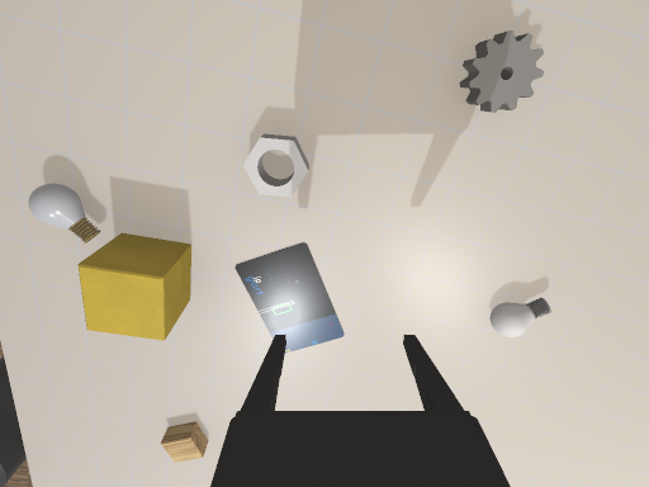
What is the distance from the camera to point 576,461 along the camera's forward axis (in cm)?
32.7

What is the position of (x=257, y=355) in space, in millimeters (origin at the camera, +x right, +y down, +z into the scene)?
(-54, 90, 268)

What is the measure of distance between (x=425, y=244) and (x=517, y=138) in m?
0.083

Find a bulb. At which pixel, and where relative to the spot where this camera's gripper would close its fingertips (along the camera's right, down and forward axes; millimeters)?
[517,316], offset (122, -1, 51)

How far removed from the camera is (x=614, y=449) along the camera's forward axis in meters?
0.320

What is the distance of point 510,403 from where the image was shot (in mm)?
293

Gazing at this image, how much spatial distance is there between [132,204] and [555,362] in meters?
0.341

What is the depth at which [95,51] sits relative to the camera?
7.00 inches

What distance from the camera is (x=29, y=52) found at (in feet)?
0.584

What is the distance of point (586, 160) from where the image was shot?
204 millimetres

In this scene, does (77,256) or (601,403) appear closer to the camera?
(77,256)

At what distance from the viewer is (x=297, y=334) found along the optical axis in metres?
0.258

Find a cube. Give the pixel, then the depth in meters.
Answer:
(136, 285), 0.186 meters

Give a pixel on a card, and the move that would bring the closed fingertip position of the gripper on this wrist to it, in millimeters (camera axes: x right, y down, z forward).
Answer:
(290, 297), offset (-35, -12, 66)

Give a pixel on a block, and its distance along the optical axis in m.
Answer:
(184, 441), 0.285 m

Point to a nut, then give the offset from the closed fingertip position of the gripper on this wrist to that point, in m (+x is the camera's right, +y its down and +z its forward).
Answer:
[264, 178], offset (-0.046, -0.089, 0.018)

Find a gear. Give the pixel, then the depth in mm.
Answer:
[512,74], 171 mm

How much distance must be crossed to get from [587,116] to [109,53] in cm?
27.0

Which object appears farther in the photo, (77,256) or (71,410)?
(71,410)

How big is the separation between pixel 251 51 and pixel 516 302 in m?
0.244

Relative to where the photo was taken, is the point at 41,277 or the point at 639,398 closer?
the point at 41,277

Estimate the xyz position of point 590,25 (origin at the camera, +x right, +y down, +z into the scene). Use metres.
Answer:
(0.140, -0.114, 0.175)

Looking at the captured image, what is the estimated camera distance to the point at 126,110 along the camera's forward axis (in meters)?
0.190
